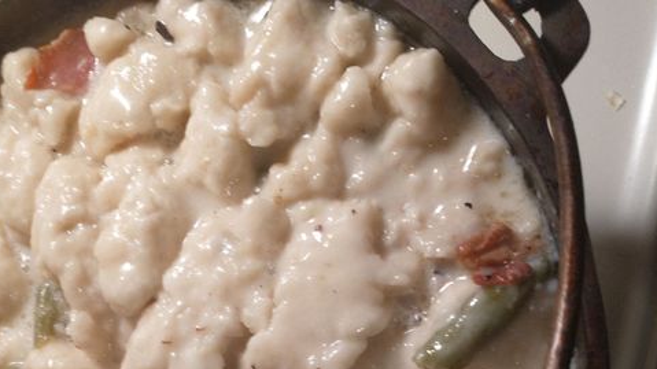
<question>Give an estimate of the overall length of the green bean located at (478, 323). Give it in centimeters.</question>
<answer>approx. 5.8 cm</answer>
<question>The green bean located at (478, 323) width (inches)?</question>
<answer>approx. 0.6 in</answer>
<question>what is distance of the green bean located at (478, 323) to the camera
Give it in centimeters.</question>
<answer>approx. 50.6 cm</answer>
